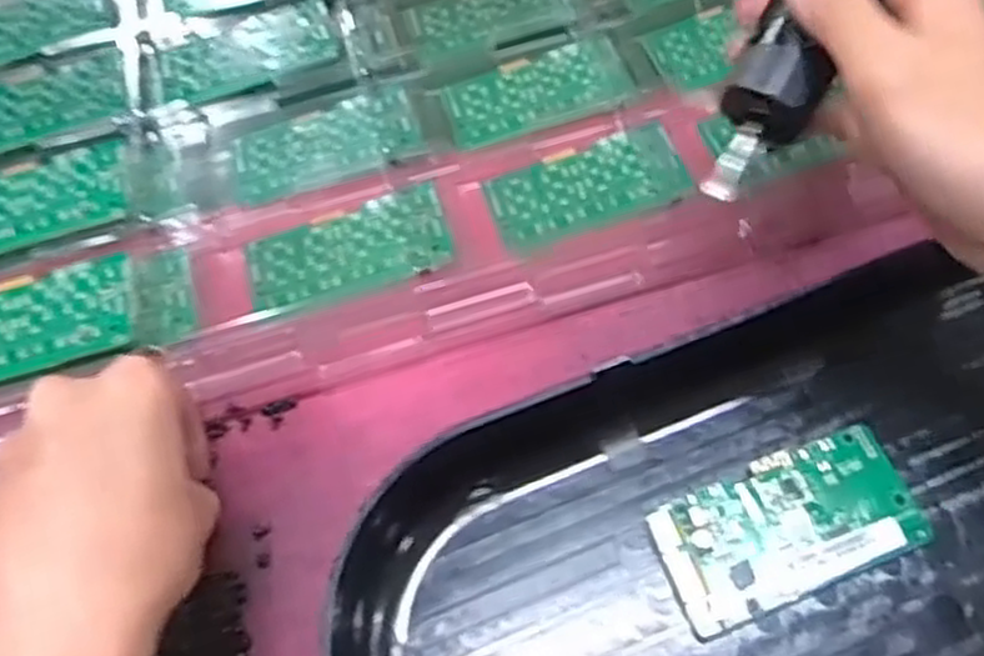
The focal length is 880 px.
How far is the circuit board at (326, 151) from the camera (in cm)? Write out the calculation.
Endpoints: (232, 183), (416, 116)
Real size: about 10.0 cm
Size in pixels = sqrt((416 - 232)^2 + (183 - 116)^2) = 196 px
Depth = focal length * real size / size in pixels = 880 * 10.0 / 196 = 44.9 cm
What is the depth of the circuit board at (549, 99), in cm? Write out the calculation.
Endpoints: (447, 119), (624, 66)
Real size: about 9.8 cm
Size in pixels = sqrt((624 - 447)^2 + (119 - 66)^2) = 185 px
Depth = focal length * real size / size in pixels = 880 * 9.8 / 185 = 46.6 cm
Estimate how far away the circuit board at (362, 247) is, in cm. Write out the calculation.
Endpoints: (251, 289), (444, 219)
Real size: about 9.6 cm
Size in pixels = sqrt((444 - 251)^2 + (289 - 219)^2) = 205 px
Depth = focal length * real size / size in pixels = 880 * 9.6 / 205 = 41.2 cm
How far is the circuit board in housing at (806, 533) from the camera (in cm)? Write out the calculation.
Endpoints: (669, 582), (902, 476)
Real size: about 9.5 cm
Size in pixels = sqrt((902 - 669)^2 + (582 - 476)^2) = 256 px
Depth = focal length * real size / size in pixels = 880 * 9.5 / 256 = 32.7 cm
